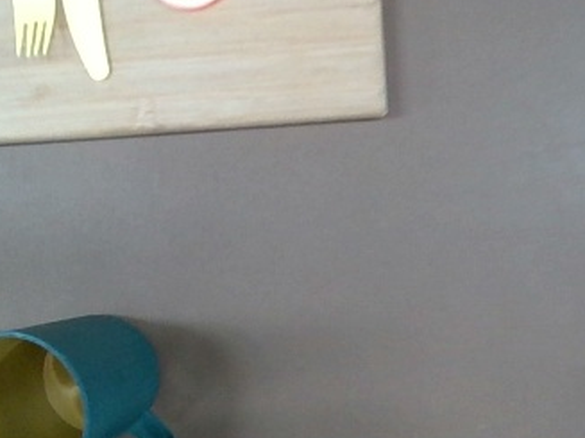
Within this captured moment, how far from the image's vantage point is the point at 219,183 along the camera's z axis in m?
0.43

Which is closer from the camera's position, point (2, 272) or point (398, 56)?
point (398, 56)

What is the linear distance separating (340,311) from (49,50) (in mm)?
234

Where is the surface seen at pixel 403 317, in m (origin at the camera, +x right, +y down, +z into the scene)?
(0.066, 0.059, 0.407)

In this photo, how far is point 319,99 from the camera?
15.94 inches

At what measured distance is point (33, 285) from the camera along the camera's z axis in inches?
17.88

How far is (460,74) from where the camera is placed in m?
0.40

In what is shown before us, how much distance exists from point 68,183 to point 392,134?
0.664 ft

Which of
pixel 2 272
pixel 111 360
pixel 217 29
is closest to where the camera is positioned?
pixel 111 360

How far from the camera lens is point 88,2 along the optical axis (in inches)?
16.98

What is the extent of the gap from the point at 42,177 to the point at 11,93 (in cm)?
5.3

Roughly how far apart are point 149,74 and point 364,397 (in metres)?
0.23

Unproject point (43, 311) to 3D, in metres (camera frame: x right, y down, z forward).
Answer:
(-0.152, 0.058, 0.452)

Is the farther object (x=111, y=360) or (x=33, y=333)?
(x=111, y=360)

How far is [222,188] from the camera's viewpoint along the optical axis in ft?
1.42

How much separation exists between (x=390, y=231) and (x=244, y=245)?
89 mm

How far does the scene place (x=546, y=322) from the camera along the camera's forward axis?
39.0cm

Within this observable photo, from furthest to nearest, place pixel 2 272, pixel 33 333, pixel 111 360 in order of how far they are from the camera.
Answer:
1. pixel 2 272
2. pixel 111 360
3. pixel 33 333

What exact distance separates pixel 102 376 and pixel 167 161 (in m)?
0.14

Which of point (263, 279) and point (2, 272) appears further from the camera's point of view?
point (2, 272)

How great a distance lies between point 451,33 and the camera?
40.5 cm

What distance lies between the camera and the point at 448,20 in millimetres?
406

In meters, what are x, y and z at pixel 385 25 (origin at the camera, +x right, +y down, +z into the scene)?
(0.056, -0.116, 0.414)
